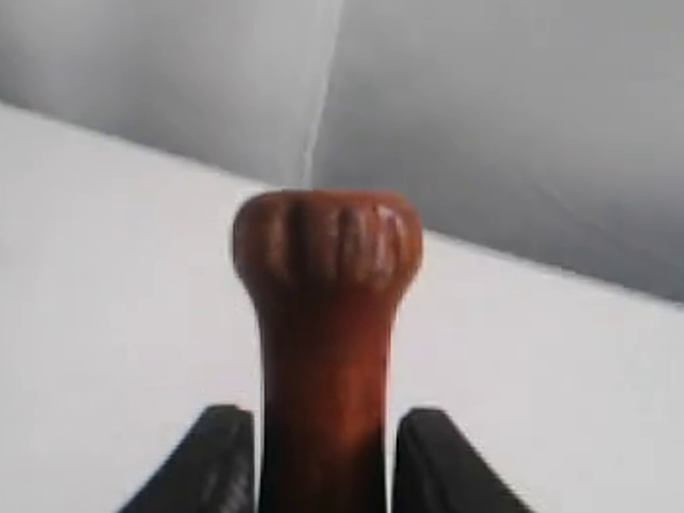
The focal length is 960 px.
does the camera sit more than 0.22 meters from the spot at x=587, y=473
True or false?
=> True.
